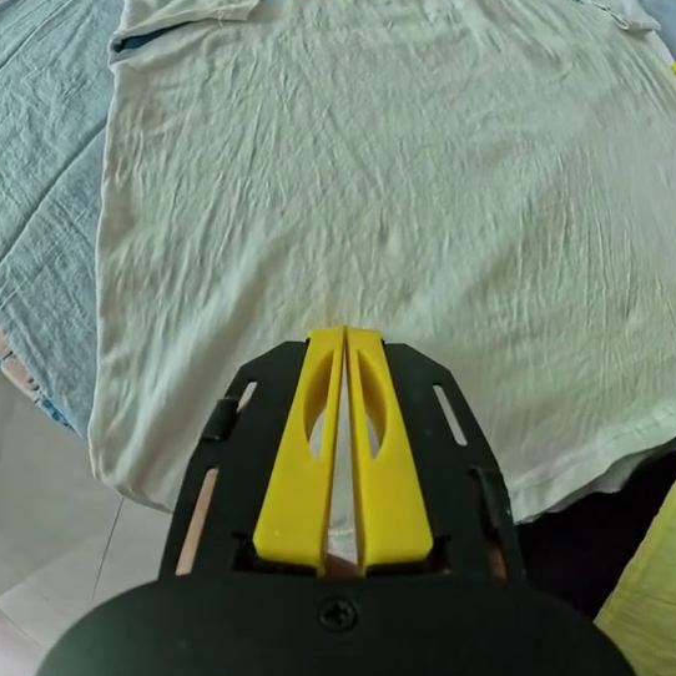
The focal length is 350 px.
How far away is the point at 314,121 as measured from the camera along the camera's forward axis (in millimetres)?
189

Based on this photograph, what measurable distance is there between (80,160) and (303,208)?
171 mm

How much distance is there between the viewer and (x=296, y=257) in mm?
180

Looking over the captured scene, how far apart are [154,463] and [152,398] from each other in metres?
0.04

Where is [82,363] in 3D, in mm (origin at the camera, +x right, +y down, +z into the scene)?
(-150, 15, 174)

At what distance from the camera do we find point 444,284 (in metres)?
0.18

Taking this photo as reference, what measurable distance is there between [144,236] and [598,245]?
274 millimetres

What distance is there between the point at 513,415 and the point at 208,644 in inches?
6.83

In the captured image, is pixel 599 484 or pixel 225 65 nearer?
pixel 599 484

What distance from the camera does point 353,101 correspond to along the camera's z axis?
0.19m

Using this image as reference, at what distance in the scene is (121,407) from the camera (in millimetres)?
167

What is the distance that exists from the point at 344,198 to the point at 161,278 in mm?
109

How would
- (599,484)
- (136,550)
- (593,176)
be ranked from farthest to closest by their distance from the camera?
(136,550), (593,176), (599,484)

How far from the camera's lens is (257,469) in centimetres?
7.3

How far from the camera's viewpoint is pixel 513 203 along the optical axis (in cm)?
18.3

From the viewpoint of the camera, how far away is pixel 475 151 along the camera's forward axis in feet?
0.61

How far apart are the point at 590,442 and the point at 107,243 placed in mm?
304

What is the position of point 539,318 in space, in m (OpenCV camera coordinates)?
(0.112, -0.011, 0.177)

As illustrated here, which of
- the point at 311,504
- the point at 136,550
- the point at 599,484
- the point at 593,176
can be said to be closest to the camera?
the point at 311,504

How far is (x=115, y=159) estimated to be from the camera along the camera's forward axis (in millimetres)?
183

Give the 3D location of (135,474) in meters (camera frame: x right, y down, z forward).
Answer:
(-0.110, 0.074, 0.163)

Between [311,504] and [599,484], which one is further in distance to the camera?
[599,484]

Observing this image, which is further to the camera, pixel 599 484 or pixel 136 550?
pixel 136 550
